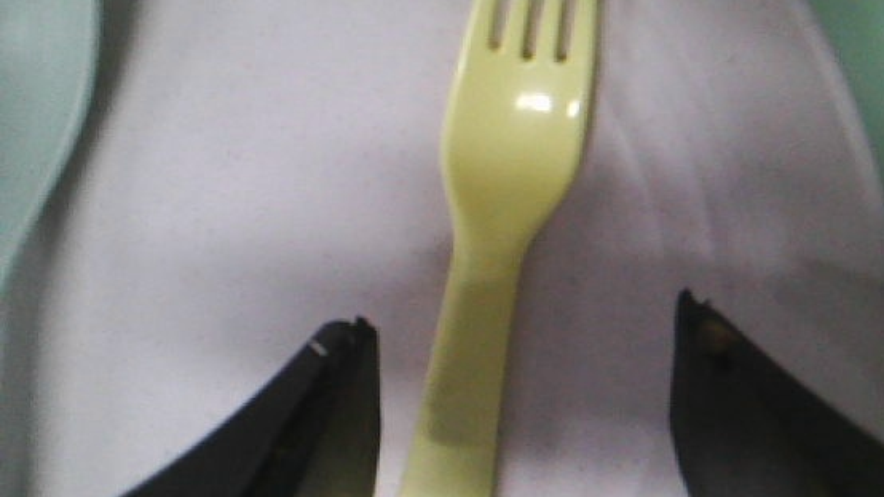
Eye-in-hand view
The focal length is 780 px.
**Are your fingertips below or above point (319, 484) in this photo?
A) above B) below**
A)

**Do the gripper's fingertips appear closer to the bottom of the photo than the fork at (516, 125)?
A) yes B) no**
A)

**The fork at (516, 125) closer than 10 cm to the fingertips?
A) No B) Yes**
B)

